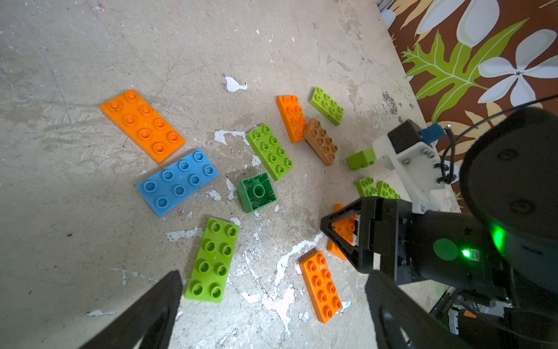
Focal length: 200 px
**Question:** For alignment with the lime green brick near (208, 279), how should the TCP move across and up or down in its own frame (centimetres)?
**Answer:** left 5.9 centimetres and down 6.6 centimetres

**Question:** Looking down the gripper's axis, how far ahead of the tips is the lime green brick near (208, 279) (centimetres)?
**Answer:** 4.9 centimetres

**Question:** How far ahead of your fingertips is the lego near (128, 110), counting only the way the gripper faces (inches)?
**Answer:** 4.5 inches

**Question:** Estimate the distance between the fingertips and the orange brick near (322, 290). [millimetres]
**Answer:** 159 millimetres

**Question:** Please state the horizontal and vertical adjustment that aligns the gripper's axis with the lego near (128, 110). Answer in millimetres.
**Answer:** left 131 millimetres and up 55 millimetres

